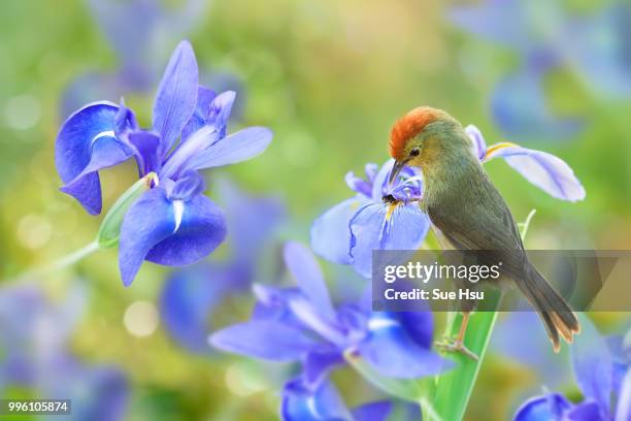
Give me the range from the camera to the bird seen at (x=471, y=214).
17.2 in
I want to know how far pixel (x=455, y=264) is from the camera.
18.0 in
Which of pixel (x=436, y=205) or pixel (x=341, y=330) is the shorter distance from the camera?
pixel (x=436, y=205)
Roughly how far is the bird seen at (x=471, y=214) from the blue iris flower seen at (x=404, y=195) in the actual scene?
1.0 in
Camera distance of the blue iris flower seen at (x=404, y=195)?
17.5 in
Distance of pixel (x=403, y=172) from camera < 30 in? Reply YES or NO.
YES
